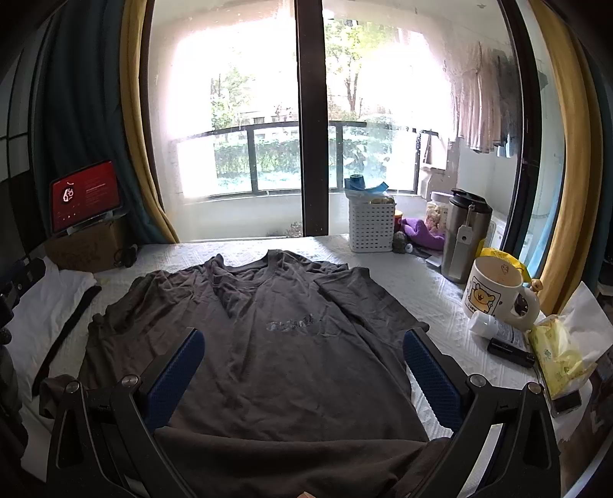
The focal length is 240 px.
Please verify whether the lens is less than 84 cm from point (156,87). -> yes
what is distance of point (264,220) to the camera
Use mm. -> Estimated at 776 mm.
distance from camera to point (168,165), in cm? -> The depth is 56.3 cm.
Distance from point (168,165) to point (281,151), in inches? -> 13.3 in
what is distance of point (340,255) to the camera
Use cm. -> Roughly 51.7 cm.
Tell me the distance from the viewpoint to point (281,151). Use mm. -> About 629 mm.
